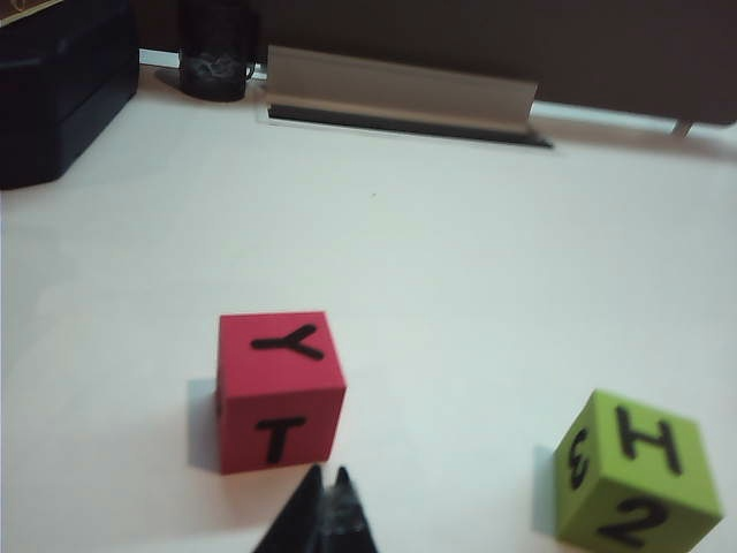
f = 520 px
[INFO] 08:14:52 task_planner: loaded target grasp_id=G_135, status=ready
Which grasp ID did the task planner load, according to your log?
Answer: G_135
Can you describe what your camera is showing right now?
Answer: A red block and a green block with black letters and numbers sit on a white surface, with some dark objects in the background and the tip of a dark gripper at the bottom edge.
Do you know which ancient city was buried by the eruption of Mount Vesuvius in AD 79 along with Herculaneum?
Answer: Pompeii
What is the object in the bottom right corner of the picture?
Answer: a green lettered block
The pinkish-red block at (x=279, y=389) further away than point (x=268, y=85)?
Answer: No
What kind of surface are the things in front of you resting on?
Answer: a plain white surface
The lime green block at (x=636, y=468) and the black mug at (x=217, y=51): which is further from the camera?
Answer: black mug
